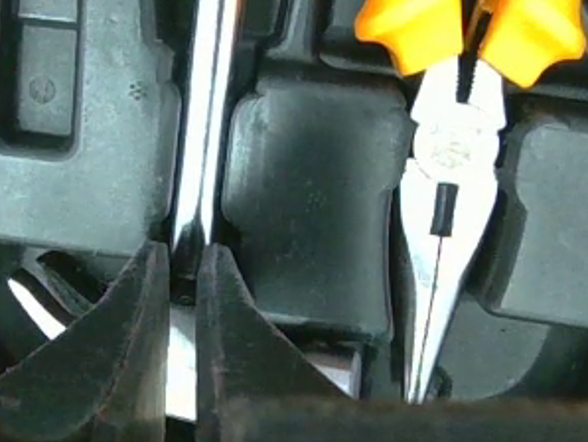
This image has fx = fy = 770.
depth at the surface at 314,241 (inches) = 6
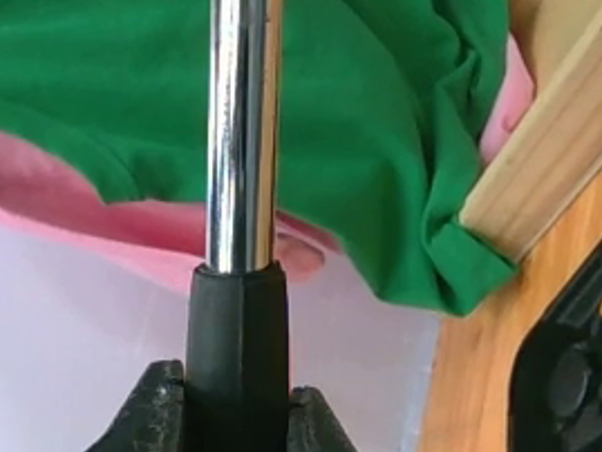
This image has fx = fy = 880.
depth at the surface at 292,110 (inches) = 23
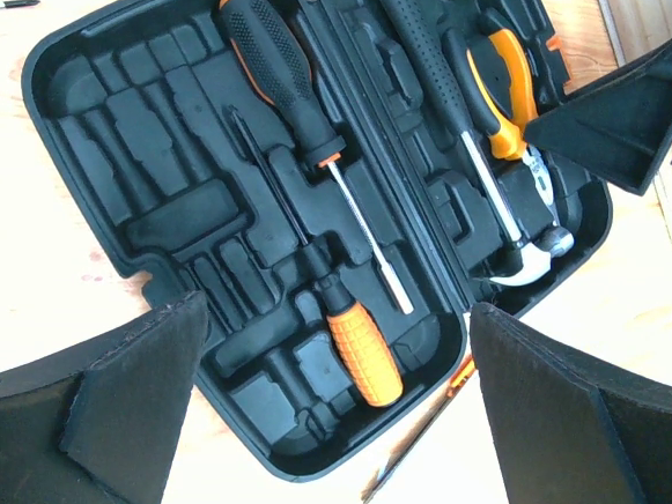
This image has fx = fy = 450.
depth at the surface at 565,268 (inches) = 12
